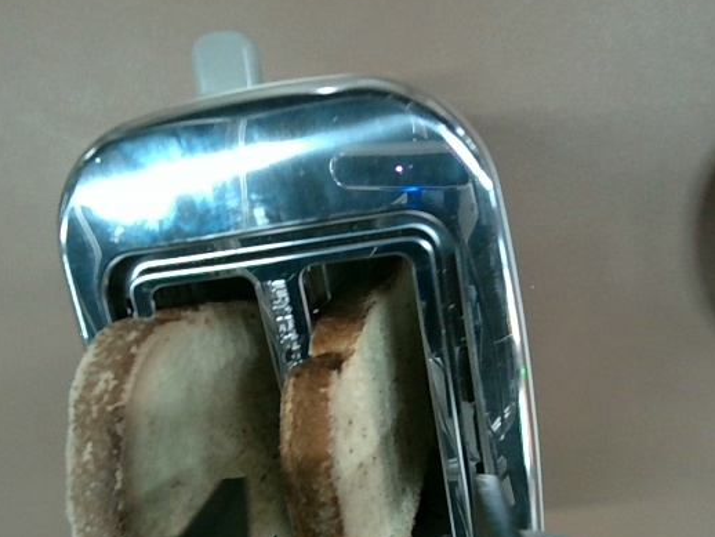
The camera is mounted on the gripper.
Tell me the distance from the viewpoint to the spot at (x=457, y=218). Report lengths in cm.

16.4 cm

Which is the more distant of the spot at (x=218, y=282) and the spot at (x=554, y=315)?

the spot at (x=554, y=315)

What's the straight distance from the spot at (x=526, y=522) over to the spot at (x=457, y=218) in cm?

11.5 cm

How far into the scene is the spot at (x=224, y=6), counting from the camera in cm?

33.9 cm

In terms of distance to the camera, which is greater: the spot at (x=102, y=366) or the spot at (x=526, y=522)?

the spot at (x=526, y=522)

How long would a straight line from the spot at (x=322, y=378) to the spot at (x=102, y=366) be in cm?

6.1 cm

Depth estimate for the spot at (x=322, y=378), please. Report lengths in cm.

15.4 cm

